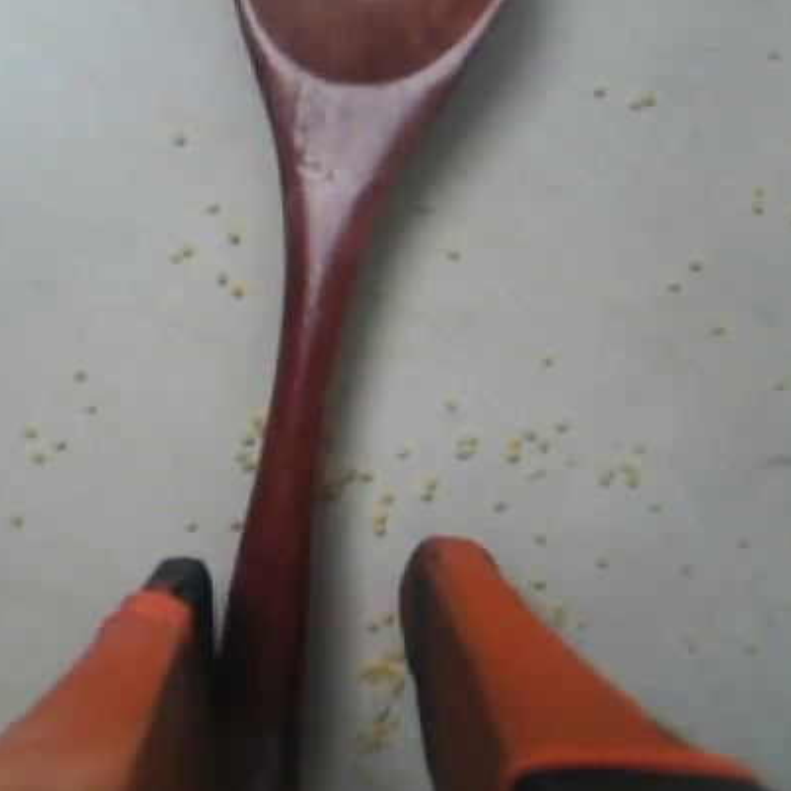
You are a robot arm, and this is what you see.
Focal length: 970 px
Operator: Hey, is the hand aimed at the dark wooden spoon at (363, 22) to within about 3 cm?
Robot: No.
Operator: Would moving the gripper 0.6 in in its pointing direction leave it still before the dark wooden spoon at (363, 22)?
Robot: Yes.
